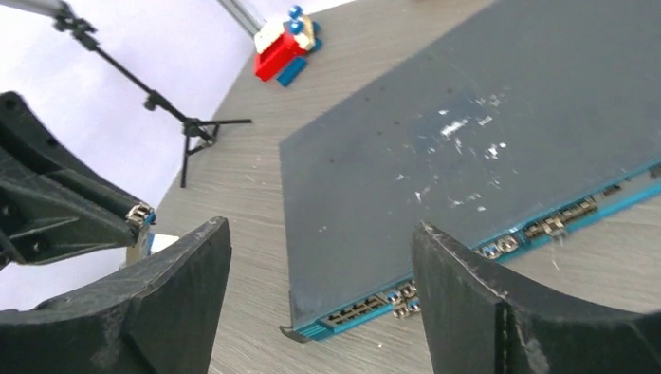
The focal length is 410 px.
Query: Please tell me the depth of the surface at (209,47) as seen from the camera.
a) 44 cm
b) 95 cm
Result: b)
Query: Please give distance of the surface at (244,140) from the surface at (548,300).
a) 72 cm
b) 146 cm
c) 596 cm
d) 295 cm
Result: a)
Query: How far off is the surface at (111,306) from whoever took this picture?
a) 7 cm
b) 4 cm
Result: a)
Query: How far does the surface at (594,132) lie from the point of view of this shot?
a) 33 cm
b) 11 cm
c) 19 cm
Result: a)
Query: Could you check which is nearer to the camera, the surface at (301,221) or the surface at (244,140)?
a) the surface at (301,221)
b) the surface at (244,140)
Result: a)
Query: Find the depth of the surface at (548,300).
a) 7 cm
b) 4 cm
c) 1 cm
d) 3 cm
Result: a)
